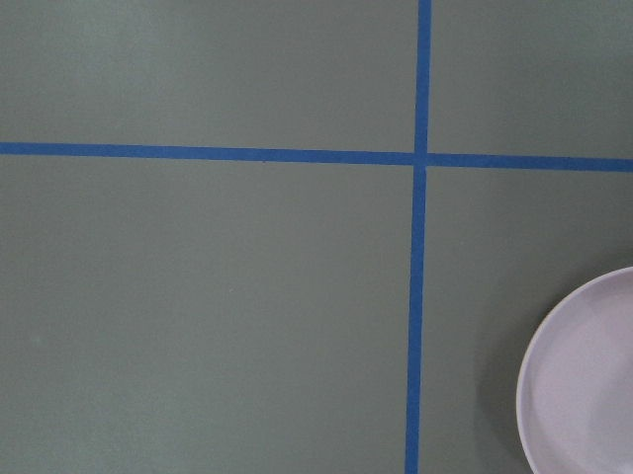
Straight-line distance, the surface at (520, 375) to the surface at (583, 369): 0.050 m.
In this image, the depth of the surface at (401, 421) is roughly 0.343 m.
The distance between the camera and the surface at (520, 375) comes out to 0.321 m.
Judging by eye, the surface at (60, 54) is 0.368 m from the camera.
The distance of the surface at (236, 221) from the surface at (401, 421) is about 0.196 m.
